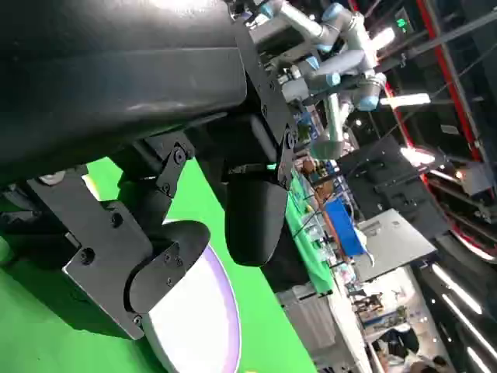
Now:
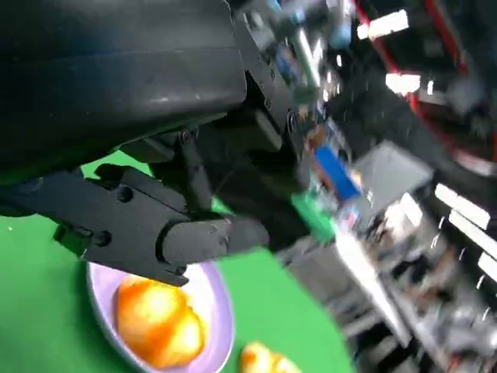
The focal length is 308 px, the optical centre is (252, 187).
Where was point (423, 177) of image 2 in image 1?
[426, 249]
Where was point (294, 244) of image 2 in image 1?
[291, 289]
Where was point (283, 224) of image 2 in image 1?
[284, 267]
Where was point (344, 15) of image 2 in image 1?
[374, 85]
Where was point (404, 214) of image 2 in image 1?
[400, 284]
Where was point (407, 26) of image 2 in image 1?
[429, 102]
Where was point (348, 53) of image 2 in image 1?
[370, 119]
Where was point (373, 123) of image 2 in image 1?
[384, 187]
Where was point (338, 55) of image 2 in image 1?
[360, 117]
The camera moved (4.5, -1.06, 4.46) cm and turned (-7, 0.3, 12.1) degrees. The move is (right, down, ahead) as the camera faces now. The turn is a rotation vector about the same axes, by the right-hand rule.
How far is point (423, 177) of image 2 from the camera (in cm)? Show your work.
In image 1: (426, 249)
Lens distortion: small
Corrected for the turn = (426, 249) rotated by (7, -0.3, -12.1) degrees = (427, 174)
Parallax in x = 427 − 423 = 4 px, too small to triangulate
Depth ≈ 135.6 cm
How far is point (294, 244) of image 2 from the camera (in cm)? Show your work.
In image 1: (291, 289)
Lens distortion: small
Corrected for the turn = (291, 289) rotated by (7, -0.3, -12.1) degrees = (304, 239)
Parallax in x = 304 − 294 = 10 px
Pixels from centre = 304 − 252 = 52 px
Depth = (focal length × move right − pixels from centre × move ahead) ÷ parallax = (308 × 4.5 − 52 × 4.46) ÷ 10 = (1386 − 231.92) ÷ 10 = 1154.08 ÷ 10 = 115.4 cm
